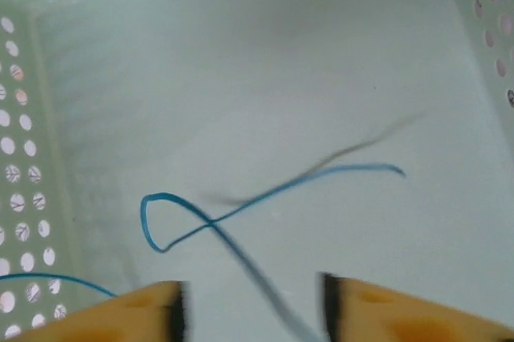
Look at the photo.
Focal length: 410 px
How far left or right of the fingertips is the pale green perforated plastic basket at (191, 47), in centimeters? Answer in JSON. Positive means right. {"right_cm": -3.3}
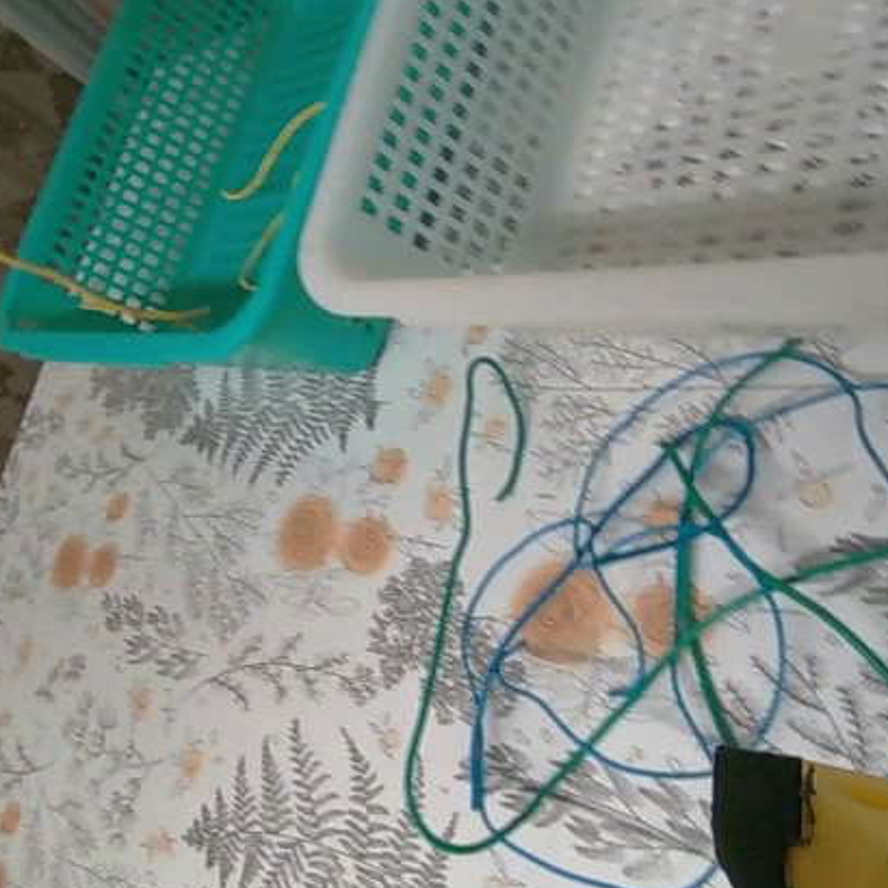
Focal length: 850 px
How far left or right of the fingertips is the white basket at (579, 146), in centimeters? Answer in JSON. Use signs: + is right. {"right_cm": 11.2}
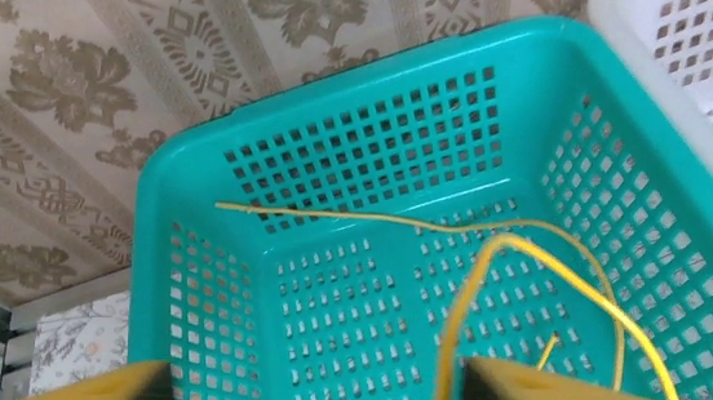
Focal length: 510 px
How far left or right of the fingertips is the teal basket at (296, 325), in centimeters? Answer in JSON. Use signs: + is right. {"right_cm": -1.0}
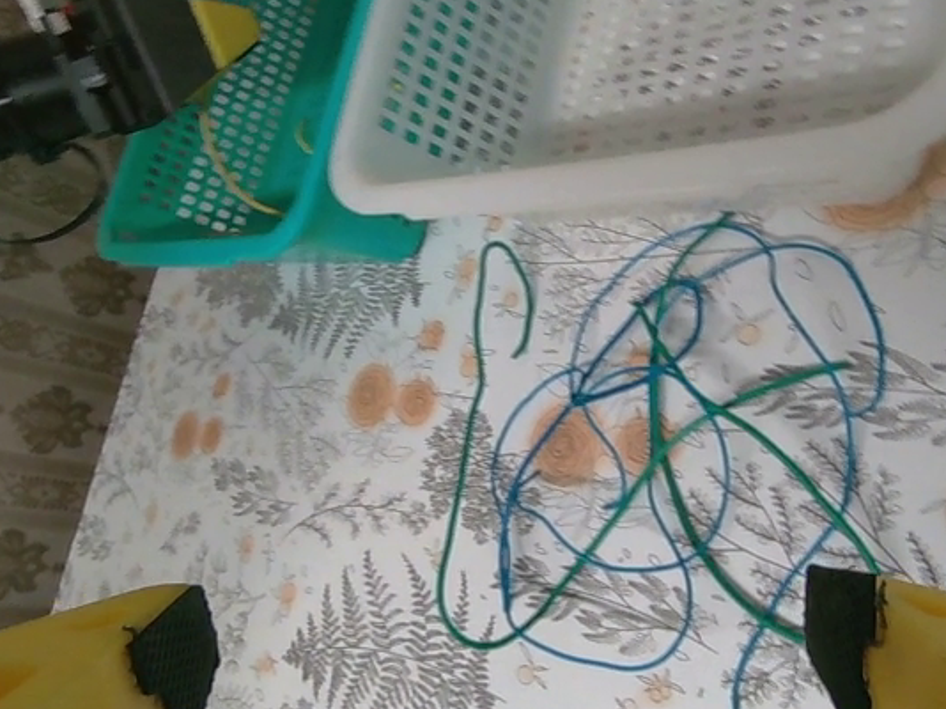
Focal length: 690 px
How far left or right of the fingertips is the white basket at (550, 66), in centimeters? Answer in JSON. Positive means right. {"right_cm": 2.6}
